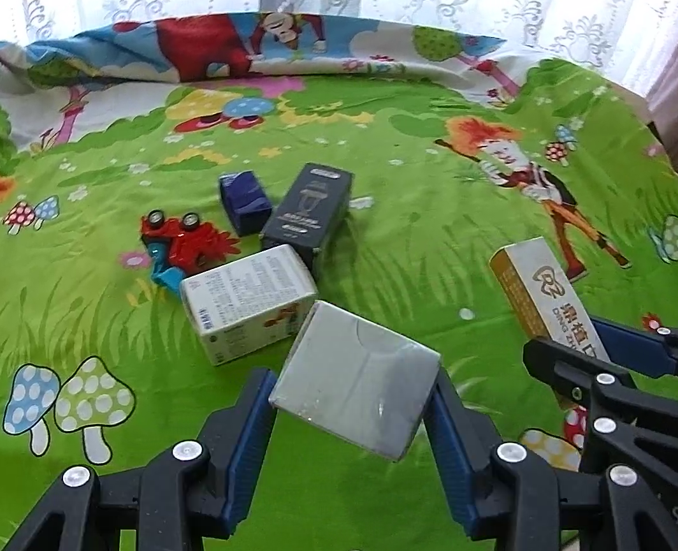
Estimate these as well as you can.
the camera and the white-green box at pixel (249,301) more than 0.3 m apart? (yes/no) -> no
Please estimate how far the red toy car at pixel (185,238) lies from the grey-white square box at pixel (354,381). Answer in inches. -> Straight line: 7.1 in.
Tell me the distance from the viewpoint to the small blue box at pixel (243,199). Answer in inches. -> 10.8 in.
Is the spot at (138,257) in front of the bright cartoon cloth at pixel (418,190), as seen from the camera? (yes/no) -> yes
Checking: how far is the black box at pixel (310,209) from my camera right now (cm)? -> It's about 25.5 cm away.
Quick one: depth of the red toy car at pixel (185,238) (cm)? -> Roughly 24.2 cm from the viewpoint.
